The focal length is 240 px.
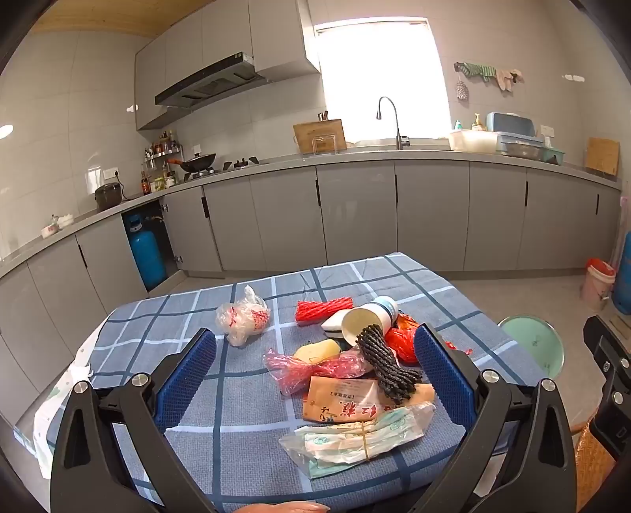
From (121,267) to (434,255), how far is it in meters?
2.031

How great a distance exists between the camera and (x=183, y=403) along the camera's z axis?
0.072m

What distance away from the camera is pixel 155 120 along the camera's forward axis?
66.12 inches

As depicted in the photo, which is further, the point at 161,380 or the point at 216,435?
the point at 216,435

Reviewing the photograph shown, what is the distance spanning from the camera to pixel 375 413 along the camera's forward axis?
24.0 cm

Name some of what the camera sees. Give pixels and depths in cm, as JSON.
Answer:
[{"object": "checked tablecloth", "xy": [252, 442], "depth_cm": 23.5}]

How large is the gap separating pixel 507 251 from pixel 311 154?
1.513m

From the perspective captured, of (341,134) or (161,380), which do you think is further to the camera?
(341,134)

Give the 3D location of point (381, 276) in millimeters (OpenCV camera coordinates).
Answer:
(168, 43, 579)

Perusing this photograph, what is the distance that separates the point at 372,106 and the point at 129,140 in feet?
7.315

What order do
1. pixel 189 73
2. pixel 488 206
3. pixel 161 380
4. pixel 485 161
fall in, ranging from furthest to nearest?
pixel 189 73
pixel 488 206
pixel 485 161
pixel 161 380

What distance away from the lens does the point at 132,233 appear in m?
1.552

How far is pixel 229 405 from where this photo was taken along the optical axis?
0.960 ft

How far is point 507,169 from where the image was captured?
97.0cm

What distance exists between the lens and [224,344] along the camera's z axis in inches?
16.58

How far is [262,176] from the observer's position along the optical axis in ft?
4.562

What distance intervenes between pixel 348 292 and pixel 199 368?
46.4 centimetres

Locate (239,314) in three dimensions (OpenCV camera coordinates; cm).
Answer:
(-13.2, 10.0, 41.8)
